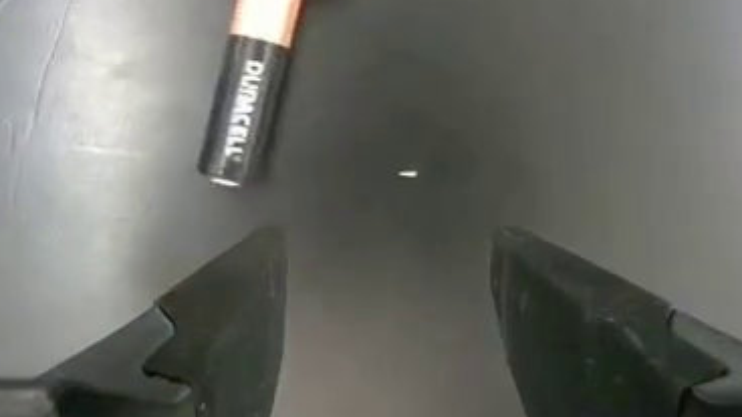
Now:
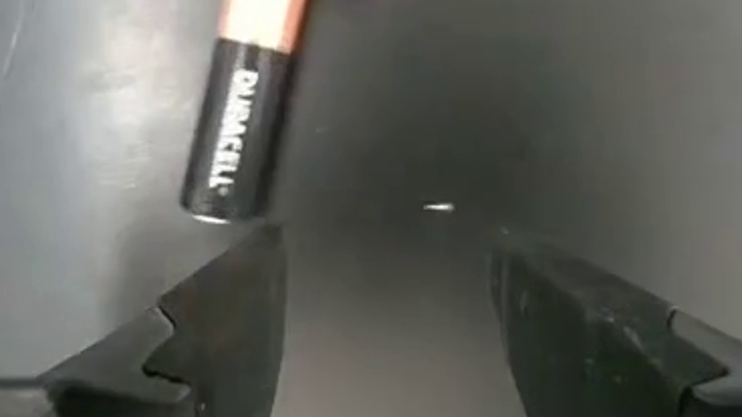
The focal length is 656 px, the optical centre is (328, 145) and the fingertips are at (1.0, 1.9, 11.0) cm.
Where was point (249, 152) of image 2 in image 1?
[256, 127]
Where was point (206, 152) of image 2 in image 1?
[221, 126]
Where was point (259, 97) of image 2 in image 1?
[264, 83]
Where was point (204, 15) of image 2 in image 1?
[218, 17]
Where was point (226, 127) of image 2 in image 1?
[238, 107]
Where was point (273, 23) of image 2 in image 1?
[276, 23]
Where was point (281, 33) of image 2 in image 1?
[282, 31]
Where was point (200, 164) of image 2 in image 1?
[216, 136]
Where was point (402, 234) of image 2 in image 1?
[380, 199]
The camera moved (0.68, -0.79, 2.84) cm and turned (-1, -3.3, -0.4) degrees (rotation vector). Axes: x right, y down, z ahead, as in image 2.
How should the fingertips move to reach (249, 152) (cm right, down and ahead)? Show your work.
Same point in image 1: (256, 127)
Lens distortion: small
Corrected for the turn = (256, 127) rotated by (1, 3.3, 0.4) degrees = (294, 115)
Parallax in x = 294 - 249 = 45 px
Pixels from centre = 294 - 328 = -34 px
Depth = (focal length * move right - pixels from centre * move ahead) / parallax = (656 * 0.68 - (-34) * 2.84) / 45 = (446.08 - (-96.56)) / 45 = 542.64 / 45 = 12.1 cm
Right of the camera = (x - centre x) * depth / focal length = (249 - 328) * 12.1 / 656 = -1.5 cm
Down from the camera = (y - centre y) * depth / focal length = (152 - 145) * 12.1 / 656 = 0.1 cm
From the fingertips = (right, down, depth) - fingertips = (-1.5, 0.1, 12.1) - (1.0, 1.9, 11.0) = (-2.5, -1.8, 1.1) cm
Is that point where the fingertips would close? no
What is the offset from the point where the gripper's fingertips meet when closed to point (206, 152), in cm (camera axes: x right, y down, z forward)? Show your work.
Same point in image 1: (221, 126)
Lens distortion: small
Corrected for the turn = (221, 126) rotated by (1, 3.3, 0.4) degrees = (260, 114)
Parallax in x = 260 - 206 = 54 px
Pixels from centre = 260 - 328 = -68 px
Depth = (focal length * move right - pixels from centre * move ahead) / parallax = (656 * 0.68 - (-68) * 2.84) / 54 = (446.08 - (-193.12)) / 54 = 639.2 / 54 = 11.8 cm
Right of the camera = (x - centre x) * depth / focal length = (206 - 328) * 11.8 / 656 = -2.2 cm
Down from the camera = (y - centre y) * depth / focal length = (152 - 145) * 11.8 / 656 = 0.1 cm
From the fingertips = (right, down, depth) - fingertips = (-2.2, 0.1, 11.8) - (1.0, 1.9, 11.0) = (-3.2, -1.8, 0.8) cm
Is that point where the fingertips would close? maybe
